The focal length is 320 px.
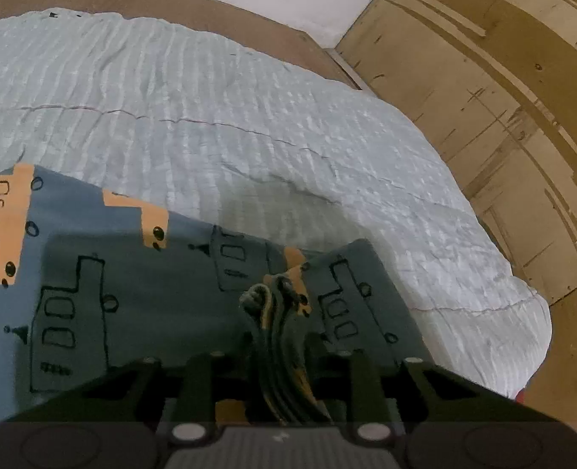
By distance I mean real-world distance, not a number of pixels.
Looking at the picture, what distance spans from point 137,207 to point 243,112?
19.5cm

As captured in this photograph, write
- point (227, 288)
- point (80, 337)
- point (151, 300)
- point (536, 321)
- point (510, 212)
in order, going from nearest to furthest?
1. point (80, 337)
2. point (151, 300)
3. point (227, 288)
4. point (536, 321)
5. point (510, 212)

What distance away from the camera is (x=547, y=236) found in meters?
0.557

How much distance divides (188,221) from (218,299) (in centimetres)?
5.7

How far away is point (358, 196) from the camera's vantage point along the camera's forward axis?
0.355 metres

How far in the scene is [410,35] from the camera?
924mm

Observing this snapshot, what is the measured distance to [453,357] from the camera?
0.833 feet

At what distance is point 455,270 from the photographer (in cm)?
37.3

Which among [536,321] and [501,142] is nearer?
[536,321]

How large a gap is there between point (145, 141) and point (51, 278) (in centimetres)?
15.1

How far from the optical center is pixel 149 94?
0.277 metres

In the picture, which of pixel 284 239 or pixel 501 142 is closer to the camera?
pixel 284 239

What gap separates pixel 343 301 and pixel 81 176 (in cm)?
20.3

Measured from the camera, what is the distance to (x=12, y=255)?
118 mm

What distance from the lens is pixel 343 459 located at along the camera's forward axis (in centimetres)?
4.9

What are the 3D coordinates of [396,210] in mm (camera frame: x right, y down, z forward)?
(138, -32, 387)

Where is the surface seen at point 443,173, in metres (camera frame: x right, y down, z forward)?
(0.317, -0.130, 0.588)

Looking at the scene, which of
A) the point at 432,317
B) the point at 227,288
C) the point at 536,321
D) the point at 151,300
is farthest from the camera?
the point at 536,321

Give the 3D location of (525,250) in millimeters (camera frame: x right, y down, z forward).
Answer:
(572, 22, 604)

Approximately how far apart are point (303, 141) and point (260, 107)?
0.218 ft

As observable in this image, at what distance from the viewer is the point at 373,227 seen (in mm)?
326

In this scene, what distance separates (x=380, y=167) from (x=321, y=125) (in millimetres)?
105

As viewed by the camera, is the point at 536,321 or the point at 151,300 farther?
the point at 536,321
